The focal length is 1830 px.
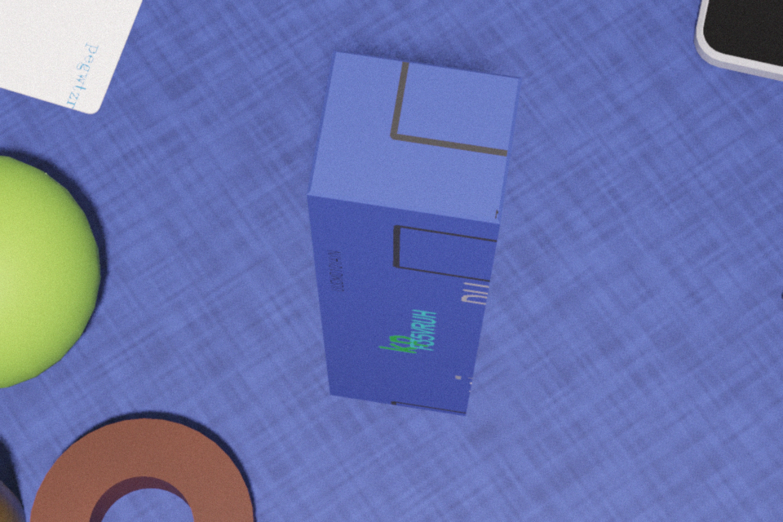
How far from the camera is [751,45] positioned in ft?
2.02

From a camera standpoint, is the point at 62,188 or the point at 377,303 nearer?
the point at 377,303

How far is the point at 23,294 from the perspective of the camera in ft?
1.75

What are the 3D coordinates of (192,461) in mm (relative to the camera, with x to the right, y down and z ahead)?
(-61, 61, 561)

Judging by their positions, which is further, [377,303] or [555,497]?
[555,497]

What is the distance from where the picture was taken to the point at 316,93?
2.034ft

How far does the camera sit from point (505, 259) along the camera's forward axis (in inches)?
23.69

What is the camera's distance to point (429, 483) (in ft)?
1.90

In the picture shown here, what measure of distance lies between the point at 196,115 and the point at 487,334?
123mm

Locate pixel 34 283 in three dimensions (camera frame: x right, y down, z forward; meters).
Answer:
(-0.104, 0.007, 0.536)

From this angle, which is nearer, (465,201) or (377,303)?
(465,201)

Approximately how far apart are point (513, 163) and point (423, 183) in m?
0.20

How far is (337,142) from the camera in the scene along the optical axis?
414 mm

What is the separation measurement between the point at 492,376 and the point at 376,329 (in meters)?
0.09

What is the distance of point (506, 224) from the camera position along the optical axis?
606mm

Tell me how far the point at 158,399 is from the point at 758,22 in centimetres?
23.7

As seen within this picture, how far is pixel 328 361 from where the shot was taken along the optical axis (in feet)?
1.79
